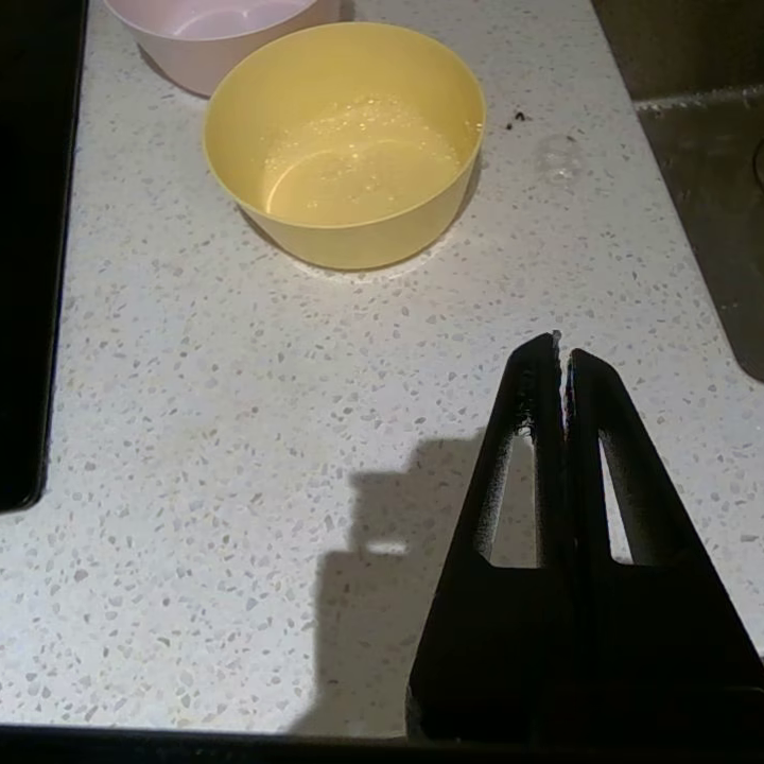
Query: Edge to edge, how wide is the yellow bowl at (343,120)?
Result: approximately 11.9 cm
